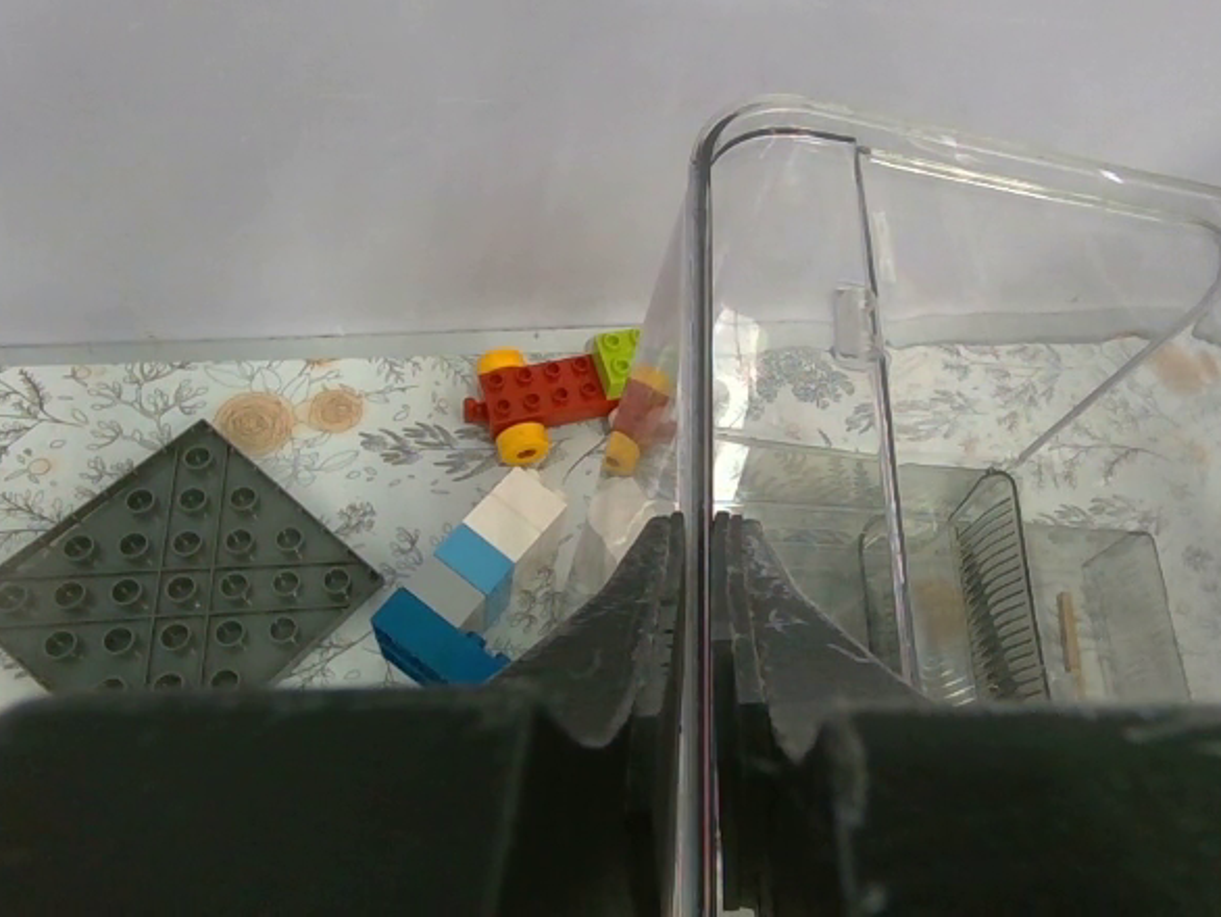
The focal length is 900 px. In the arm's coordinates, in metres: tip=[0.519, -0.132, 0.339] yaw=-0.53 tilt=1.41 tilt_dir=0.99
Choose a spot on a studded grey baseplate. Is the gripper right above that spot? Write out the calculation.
Studded grey baseplate: pixel (188, 582)
Spot straight below the gripper: (550, 798)
Offset right in the image ≈ -0.178 m
Offset up in the image ≈ 0.089 m
Image right, in the arm's axes = (cos(yaw), sin(yaw)) = (cos(-0.53), sin(-0.53)) = (0.863, -0.506)
Image up, in the arm's axes = (-sin(yaw), cos(yaw)) = (0.506, 0.863)
Move = offset right · image right + offset up · image up = -0.178 · (0.863, -0.506) + 0.089 · (0.506, 0.863) = (-0.109, 0.167) m
New position = tip + move = (0.519, -0.132) + (-0.109, 0.167) = (0.410, 0.035) m
Length of the move = √((-0.109)² + 0.167²) = 0.199 m
Lined up (within 0.02 m)? 0.199 ≥ 0.02, so no
